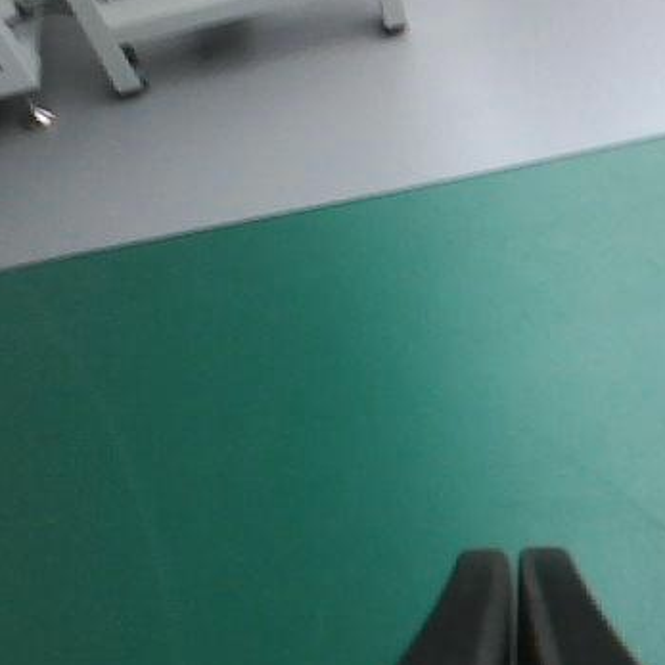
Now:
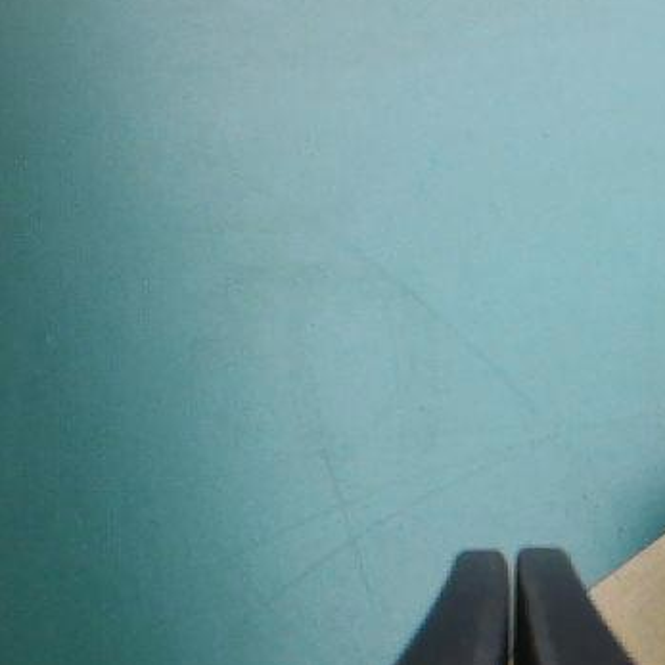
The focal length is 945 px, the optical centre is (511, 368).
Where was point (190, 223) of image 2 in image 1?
[472, 460]
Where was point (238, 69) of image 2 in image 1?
[518, 326]
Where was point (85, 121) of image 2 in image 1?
[398, 379]
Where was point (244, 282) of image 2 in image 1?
[512, 512]
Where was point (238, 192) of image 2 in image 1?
[512, 432]
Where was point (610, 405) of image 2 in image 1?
out of view
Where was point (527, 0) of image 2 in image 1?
out of view
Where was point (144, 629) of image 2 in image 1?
out of view
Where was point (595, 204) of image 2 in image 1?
out of view
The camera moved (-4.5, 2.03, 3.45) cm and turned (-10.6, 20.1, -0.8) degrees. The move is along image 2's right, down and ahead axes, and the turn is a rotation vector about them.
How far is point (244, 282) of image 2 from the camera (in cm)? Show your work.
Match in image 1: (512, 512)
Lens distortion: small
Corrected for the turn = (512, 512) rotated by (10.6, -20.1, 0.8) degrees = (166, 335)
Parallax in x = 166 − 244 = -78 px
Pixels from centre = 166 − 511 = -345 px
Depth = (focal length × move right − pixels from centre × move ahead) / parallax = (945 × (-4.5) − (-345) × 3.45) / (-78) = (-4252.5 − (-1190.25)) / (-78) = -3062.25 / (-78) = 39.3 cm
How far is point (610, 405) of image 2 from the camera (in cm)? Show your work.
Match in image 1: out of view, so can't triangulate
Depth by eye ≈ 39.9 cm
